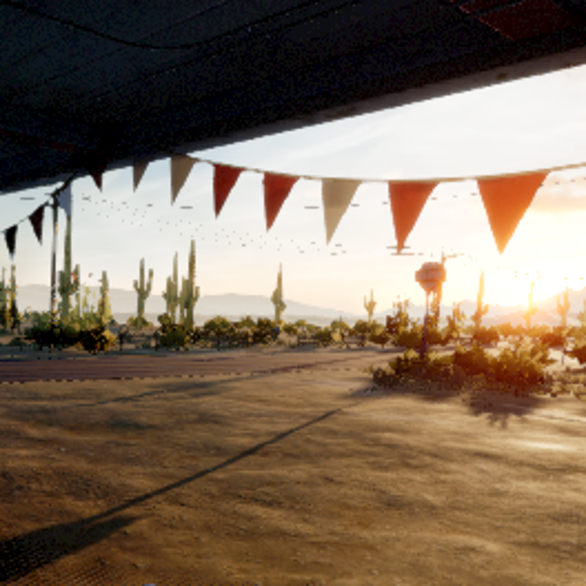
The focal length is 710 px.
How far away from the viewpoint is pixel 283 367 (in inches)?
1262

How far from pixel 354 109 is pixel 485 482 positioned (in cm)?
973

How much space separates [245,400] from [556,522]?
11.1 metres

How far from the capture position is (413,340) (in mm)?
57928

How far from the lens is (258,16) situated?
159 inches

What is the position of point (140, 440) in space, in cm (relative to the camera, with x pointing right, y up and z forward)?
(-315, -307, 1415)

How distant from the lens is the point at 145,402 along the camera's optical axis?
60.7ft

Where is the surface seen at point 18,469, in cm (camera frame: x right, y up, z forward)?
(-452, -291, 1087)

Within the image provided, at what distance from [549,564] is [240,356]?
31076 mm

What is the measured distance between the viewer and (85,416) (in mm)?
15842

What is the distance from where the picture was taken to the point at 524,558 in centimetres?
898

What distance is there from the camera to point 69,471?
36.2ft

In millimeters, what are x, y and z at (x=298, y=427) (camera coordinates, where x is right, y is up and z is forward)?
(71, -3204, 16708)

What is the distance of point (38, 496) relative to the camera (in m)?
9.58

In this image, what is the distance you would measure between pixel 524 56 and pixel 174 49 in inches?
73.6

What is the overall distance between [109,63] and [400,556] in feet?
21.3

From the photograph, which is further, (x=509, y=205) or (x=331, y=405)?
(x=331, y=405)

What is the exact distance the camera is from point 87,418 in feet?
51.4

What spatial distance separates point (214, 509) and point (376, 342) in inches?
1937
